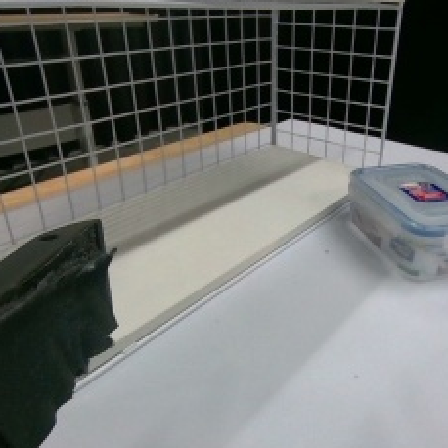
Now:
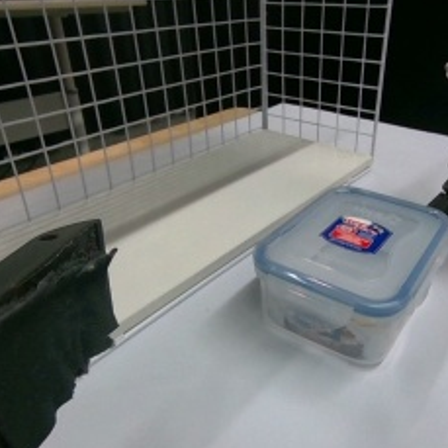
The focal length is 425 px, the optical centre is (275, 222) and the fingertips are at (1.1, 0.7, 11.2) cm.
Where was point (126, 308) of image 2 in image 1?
[138, 317]
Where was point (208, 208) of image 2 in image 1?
[218, 221]
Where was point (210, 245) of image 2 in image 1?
[220, 257]
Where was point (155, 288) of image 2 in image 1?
[166, 298]
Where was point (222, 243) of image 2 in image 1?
[231, 256]
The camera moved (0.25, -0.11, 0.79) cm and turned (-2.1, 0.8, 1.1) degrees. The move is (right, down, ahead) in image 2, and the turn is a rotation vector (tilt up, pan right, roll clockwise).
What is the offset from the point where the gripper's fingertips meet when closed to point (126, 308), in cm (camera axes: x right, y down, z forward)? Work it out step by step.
Same point in image 1: (138, 317)
Lens distortion: small
With the camera's turn undone = (138, 317) rotated by (2.1, -0.8, -1.1) degrees = (134, 304)
Parallax in x = 134 − 126 = 8 px, too small to triangulate
Depth ≈ 25.4 cm
Right of the camera = (x − centre x) × depth ÷ focal length = (126 − 275) × 25.4 ÷ 425 = -8.9 cm
Down from the camera = (y − centre y) × depth ÷ focal length = (308 − 222) × 25.4 ÷ 425 = 5.1 cm
From the fingertips = (right, down, depth) − fingertips = (-8.9, 5.1, 25.4) − (1.1, 0.7, 11.2) = (-10.0, 4.4, 14.2) cm
Would the fingertips close on that exact spot? no
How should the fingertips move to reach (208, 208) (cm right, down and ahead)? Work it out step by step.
Same point in image 1: (218, 221)
Lens distortion: small
With the camera's turn undone = (218, 221) rotated by (2.1, -0.8, -1.1) degrees = (212, 207)
Parallax in x = 212 − 208 = 4 px, too small to triangulate
Depth ≈ 36.6 cm
Right of the camera = (x − centre x) × depth ÷ focal length = (208 − 275) × 36.6 ÷ 425 = -5.8 cm
Down from the camera = (y − centre y) × depth ÷ focal length = (208 − 222) × 36.6 ÷ 425 = -1.2 cm
From the fingertips = (right, down, depth) − fingertips = (-5.8, -1.2, 36.6) − (1.1, 0.7, 11.2) = (-6.9, -1.9, 25.4) cm
Would the fingertips close on that exact spot? no
